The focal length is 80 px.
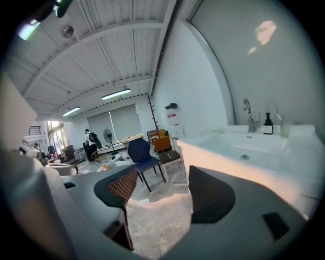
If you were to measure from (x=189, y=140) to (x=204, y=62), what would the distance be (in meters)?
0.934

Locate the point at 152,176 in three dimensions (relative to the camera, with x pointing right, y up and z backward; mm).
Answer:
(-207, -995, -1405)

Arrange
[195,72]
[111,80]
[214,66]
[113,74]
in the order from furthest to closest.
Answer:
1. [111,80]
2. [113,74]
3. [195,72]
4. [214,66]

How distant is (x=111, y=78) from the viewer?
2.123 m

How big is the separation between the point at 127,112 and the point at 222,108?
4.456 metres

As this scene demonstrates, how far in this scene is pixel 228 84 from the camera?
25.19 inches

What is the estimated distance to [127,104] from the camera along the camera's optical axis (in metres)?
4.091

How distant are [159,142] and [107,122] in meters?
3.633

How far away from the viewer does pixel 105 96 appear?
2480 mm

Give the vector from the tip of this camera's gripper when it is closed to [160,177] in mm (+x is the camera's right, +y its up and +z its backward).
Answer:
(-23, -907, -1237)

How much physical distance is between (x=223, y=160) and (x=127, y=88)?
338.4 centimetres

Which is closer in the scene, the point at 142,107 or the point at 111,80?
the point at 111,80

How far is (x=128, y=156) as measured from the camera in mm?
2906

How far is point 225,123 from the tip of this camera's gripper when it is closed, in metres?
0.906

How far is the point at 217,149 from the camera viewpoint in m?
0.530

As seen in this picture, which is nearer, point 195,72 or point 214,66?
point 214,66

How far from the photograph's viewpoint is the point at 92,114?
3.668 metres

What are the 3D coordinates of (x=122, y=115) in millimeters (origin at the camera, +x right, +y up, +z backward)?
(-2265, 743, -4128)

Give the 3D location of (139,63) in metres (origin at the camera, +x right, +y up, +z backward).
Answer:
(-0.704, 1.995, -1.897)

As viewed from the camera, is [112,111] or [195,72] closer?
[195,72]

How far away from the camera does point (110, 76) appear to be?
200.9 cm

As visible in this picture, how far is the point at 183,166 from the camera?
1527 mm

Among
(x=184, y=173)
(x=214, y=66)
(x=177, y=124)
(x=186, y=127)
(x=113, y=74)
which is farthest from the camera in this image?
(x=113, y=74)

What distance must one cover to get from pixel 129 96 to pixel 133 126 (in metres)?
1.751

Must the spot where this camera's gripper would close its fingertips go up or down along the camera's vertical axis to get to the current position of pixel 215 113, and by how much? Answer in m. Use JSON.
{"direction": "up", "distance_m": 0.228}

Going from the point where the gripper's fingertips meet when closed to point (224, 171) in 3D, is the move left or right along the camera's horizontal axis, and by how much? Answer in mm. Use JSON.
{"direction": "right", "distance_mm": 321}

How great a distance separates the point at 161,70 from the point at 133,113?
2.958 m
